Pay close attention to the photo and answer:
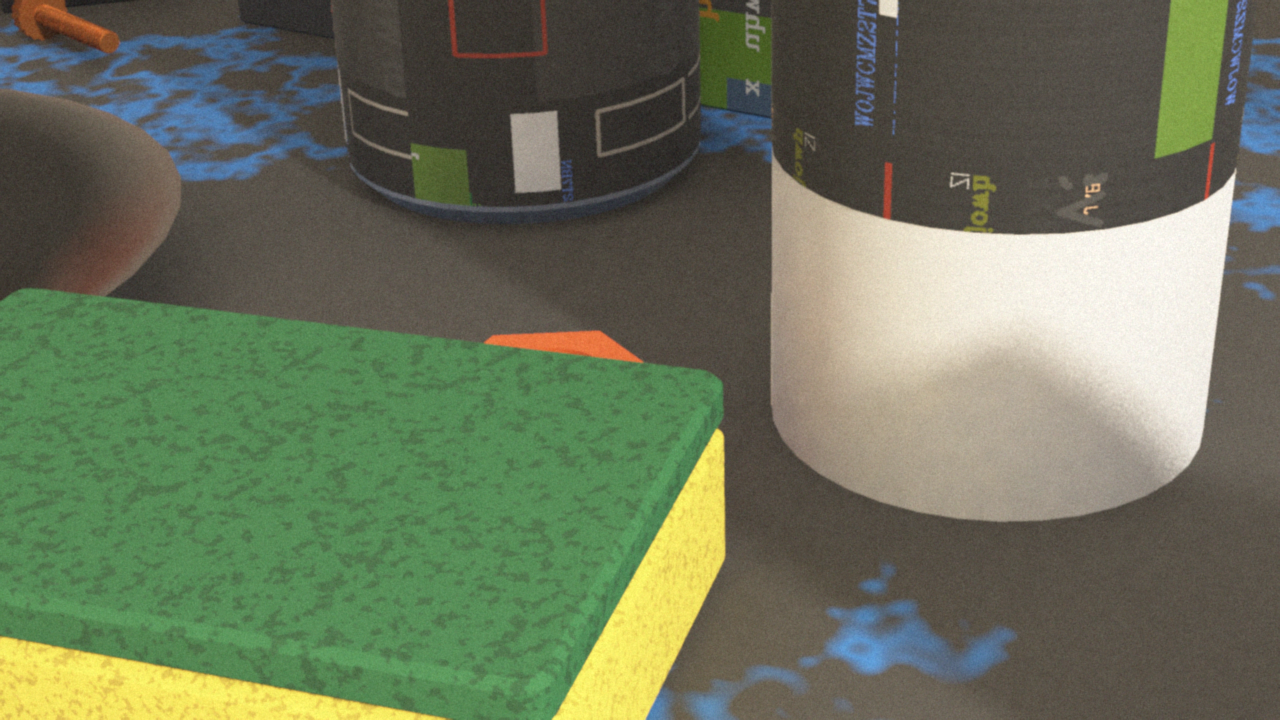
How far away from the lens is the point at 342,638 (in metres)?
0.176

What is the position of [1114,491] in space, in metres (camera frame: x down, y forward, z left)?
(0.017, 0.240, -0.061)

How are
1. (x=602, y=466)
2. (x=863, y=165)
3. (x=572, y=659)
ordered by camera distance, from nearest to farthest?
(x=572, y=659), (x=602, y=466), (x=863, y=165)

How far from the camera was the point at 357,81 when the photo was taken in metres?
0.327

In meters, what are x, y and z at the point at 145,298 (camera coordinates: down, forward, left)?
(-0.010, 0.306, 0.081)

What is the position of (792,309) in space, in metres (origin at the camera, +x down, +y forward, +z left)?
(-0.007, 0.247, -0.020)

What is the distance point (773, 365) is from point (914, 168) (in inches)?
1.89

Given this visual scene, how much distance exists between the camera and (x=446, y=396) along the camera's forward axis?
0.217 m

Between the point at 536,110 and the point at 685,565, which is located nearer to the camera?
the point at 685,565

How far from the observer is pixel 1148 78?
0.214m

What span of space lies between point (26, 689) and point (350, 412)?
47mm

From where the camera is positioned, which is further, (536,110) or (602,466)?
(536,110)

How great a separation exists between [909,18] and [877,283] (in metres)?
0.034

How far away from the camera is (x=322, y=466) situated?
204 millimetres

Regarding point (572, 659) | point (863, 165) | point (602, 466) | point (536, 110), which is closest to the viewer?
point (572, 659)

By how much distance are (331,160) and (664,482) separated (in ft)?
0.580

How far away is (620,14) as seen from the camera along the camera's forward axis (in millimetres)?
313

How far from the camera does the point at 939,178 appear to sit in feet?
0.722

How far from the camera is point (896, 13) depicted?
0.214m

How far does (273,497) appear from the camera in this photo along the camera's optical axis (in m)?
0.199

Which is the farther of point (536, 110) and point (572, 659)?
point (536, 110)

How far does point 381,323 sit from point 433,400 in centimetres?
8.1

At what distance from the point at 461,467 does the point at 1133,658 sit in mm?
79
